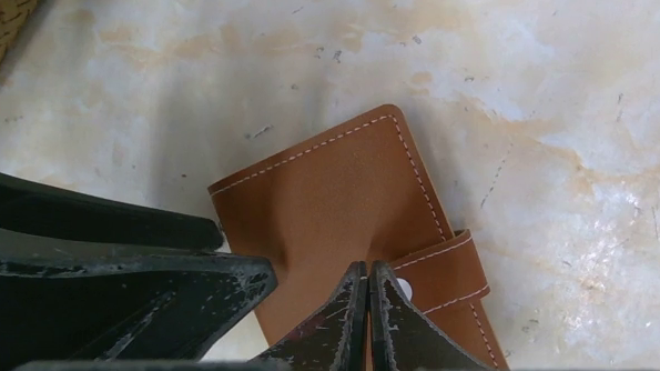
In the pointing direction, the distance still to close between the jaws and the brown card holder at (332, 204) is 0.022 metres.
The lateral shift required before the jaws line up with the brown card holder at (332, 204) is 0.013 metres left.
